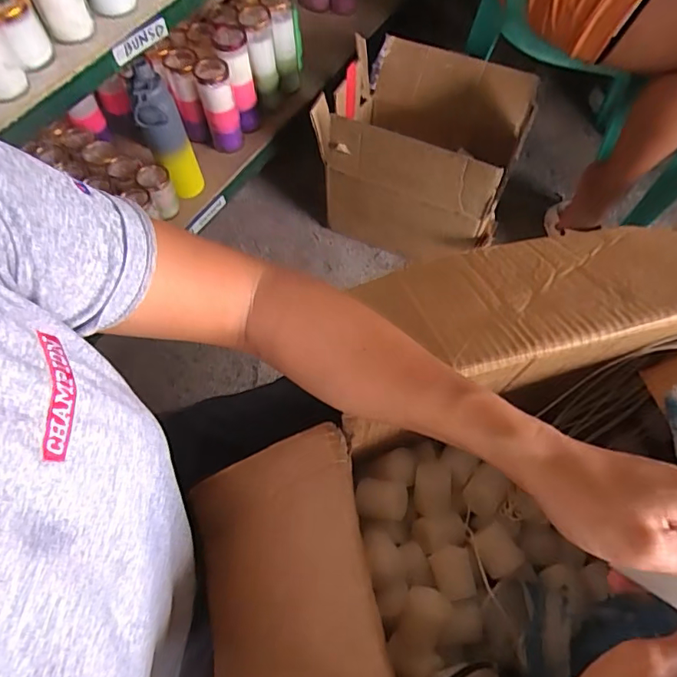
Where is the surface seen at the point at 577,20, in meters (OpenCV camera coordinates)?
(0.426, -0.567, 0.899)

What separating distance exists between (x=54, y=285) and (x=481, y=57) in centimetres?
123.8

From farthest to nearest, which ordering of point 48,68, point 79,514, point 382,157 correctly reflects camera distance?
point 382,157 > point 48,68 > point 79,514

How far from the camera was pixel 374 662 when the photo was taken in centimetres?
29.9

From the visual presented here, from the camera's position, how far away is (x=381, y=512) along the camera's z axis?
1.626ft

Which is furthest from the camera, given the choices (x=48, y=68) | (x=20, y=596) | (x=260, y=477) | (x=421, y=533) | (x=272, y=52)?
(x=272, y=52)

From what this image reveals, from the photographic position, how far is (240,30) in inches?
45.07

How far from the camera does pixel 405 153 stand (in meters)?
1.009

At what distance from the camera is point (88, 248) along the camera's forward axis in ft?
0.852

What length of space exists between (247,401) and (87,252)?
302 millimetres

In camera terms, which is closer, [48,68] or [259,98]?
[48,68]

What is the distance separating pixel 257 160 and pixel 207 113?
0.150 m

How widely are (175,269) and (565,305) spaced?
304 mm

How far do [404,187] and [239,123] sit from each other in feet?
1.408

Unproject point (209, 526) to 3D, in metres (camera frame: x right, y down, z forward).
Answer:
(-0.105, 0.153, 0.410)

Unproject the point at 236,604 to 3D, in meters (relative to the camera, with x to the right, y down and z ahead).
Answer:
(-0.076, 0.198, 0.376)

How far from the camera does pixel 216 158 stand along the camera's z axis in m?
1.253

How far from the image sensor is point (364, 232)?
1266mm

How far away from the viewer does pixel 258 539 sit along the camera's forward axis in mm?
374

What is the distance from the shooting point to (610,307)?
15.69 inches

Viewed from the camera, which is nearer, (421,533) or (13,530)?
(13,530)

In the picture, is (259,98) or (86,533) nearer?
(86,533)

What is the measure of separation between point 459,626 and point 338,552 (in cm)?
20.5
